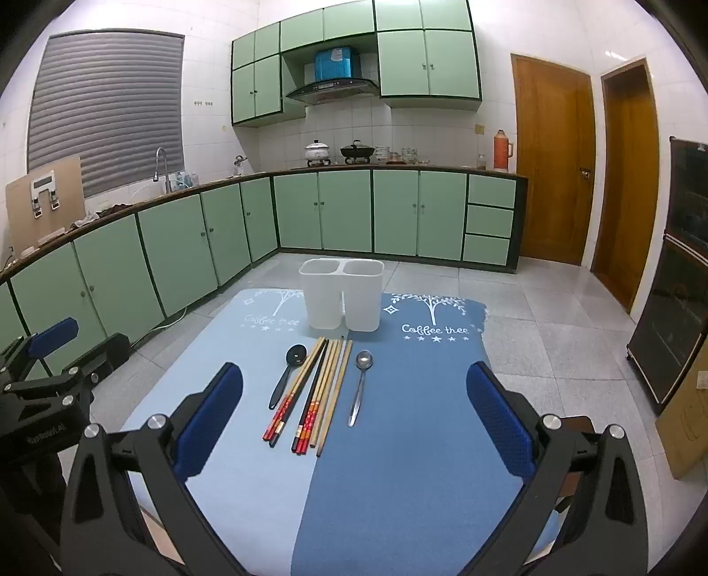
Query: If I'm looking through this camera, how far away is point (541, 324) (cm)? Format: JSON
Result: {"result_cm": 130.2}
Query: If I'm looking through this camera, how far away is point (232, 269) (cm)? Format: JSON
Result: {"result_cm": 191.0}
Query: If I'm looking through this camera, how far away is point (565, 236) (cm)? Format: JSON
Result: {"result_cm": 203.7}
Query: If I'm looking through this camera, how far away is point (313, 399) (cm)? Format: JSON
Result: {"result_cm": 36.8}
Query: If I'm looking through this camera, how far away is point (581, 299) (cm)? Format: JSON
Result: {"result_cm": 151.1}
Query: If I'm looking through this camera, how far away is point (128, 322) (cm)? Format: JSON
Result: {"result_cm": 112.2}
